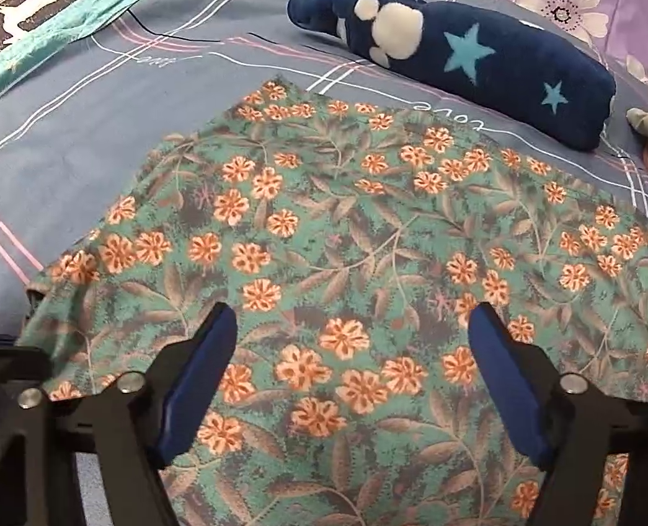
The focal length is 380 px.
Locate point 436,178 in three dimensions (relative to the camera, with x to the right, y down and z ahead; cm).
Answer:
(7.5, -5.5, 23.9)

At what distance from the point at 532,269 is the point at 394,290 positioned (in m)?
0.091

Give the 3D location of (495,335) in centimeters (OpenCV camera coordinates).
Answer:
(4.7, 2.2, 9.9)

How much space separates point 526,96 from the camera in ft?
0.941

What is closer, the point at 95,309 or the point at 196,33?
the point at 95,309

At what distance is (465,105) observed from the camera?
0.320 m

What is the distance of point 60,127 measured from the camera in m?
0.316

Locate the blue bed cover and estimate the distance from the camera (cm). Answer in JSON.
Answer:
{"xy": [103, 111], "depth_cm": 32.6}

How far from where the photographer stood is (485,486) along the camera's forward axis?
13.7 cm

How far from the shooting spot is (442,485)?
0.138m

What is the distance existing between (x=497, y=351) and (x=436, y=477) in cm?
8.3

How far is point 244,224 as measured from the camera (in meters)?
0.210

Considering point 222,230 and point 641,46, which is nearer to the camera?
point 222,230

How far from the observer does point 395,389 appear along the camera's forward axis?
6.48 inches

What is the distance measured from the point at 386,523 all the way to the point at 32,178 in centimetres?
35.7

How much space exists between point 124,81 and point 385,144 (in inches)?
13.22

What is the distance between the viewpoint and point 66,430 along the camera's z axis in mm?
64

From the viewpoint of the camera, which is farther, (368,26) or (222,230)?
(368,26)
